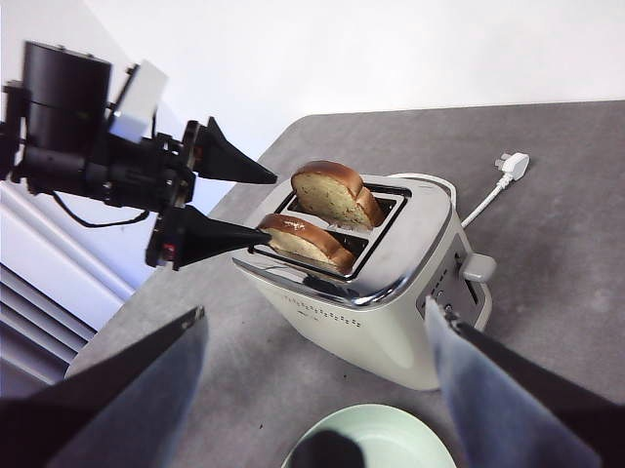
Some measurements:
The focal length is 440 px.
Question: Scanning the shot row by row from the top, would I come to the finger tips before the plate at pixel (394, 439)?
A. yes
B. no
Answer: A.

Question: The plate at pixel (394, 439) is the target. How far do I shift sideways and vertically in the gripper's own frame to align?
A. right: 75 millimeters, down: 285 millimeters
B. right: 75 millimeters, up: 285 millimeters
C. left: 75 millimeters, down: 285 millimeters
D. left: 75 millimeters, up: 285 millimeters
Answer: A.

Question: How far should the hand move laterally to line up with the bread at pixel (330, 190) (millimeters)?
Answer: Right: 12 millimeters.

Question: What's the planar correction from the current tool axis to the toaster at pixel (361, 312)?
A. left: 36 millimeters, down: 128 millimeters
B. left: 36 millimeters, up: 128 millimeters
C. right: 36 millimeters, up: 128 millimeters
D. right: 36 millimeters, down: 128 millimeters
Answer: D.

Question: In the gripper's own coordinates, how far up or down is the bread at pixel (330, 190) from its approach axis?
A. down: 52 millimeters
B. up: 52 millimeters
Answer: A.

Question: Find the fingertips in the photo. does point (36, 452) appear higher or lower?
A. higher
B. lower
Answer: B.

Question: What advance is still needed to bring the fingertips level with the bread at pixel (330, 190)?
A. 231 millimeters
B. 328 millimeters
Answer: B.

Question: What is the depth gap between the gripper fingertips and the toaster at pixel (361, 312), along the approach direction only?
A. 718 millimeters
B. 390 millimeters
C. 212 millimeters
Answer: C.

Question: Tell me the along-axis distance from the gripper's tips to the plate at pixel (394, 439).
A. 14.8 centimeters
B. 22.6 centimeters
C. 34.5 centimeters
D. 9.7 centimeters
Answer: B.

